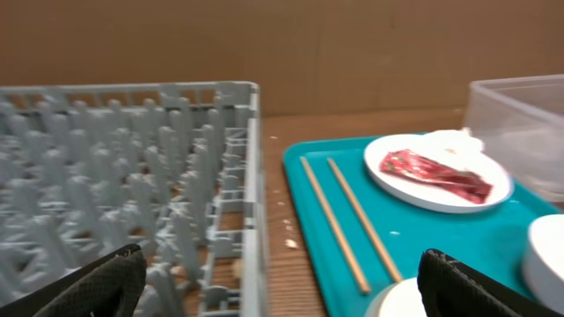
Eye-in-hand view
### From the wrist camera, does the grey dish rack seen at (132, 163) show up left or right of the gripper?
The answer is left.

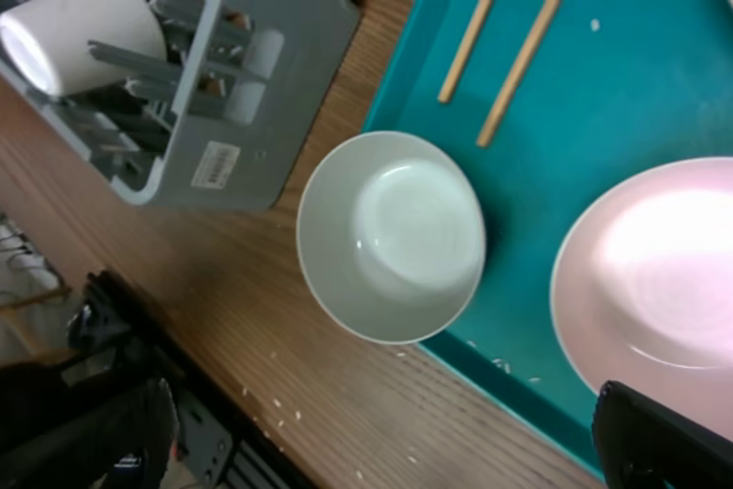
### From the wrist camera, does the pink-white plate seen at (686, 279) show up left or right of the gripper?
The answer is right.

